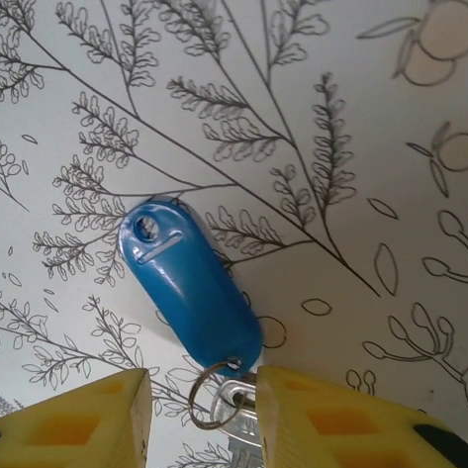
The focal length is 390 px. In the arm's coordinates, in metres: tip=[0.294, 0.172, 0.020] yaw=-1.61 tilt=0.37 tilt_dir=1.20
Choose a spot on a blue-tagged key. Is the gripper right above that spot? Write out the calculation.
Blue-tagged key: pixel (191, 292)
Going straight down, the gripper lands at: (212, 367)
Gap right in the picture: about -0.005 m
Gap up in the picture: about 0.021 m
Picture right, in the arm's axes = (cos(yaw), sin(yaw)) = (cos(-1.61), sin(-1.61)) = (-0.039, -0.999)
Picture up, in the arm's axes = (-sin(yaw), cos(yaw)) = (0.999, -0.039)
Move = gap right * picture right + gap up * picture up = -0.005 * (-0.039, -0.999) + 0.021 * (0.999, -0.039) = (0.021, 0.004) m
Goal = tip + move = (0.294, 0.172) + (0.021, 0.004) = (0.315, 0.176) m
Distance to move = sqrt(0.021^2 + 0.004^2) = 0.021 m
Lined up (within 0.02 m)? 0.021 >= 0.02, so no
